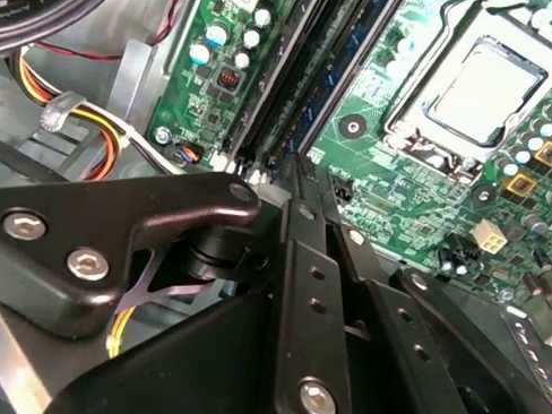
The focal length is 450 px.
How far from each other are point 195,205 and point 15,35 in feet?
0.251

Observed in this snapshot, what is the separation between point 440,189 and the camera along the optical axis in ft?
0.714

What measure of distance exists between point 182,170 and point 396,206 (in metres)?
0.106

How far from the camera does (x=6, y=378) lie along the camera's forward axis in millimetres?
69

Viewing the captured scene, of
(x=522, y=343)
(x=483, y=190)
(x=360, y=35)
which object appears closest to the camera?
(x=360, y=35)

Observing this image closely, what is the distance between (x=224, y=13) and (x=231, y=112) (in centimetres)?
4.2

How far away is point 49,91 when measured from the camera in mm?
172

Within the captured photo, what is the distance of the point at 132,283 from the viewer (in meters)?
0.097

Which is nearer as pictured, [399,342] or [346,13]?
[399,342]

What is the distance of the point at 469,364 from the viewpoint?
0.336ft

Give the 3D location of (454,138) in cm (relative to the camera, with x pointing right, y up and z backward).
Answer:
(7.8, 3.0, -19.7)

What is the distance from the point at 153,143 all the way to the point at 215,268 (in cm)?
11.1

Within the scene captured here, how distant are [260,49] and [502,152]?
0.119 meters

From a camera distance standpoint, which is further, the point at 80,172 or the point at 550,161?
the point at 550,161

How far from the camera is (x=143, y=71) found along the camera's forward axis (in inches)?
7.49

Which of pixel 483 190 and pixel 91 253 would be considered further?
pixel 483 190

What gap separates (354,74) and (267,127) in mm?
42

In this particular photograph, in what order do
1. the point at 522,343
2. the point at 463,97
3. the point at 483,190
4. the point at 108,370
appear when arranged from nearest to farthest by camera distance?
the point at 108,370
the point at 463,97
the point at 483,190
the point at 522,343

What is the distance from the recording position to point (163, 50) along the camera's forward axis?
0.192 m

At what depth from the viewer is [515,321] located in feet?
0.865

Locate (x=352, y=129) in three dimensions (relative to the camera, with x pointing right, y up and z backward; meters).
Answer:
(0.034, 0.035, -0.201)

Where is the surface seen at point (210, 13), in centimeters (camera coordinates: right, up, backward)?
(-2.5, 7.5, -17.2)

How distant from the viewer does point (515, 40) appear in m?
0.175
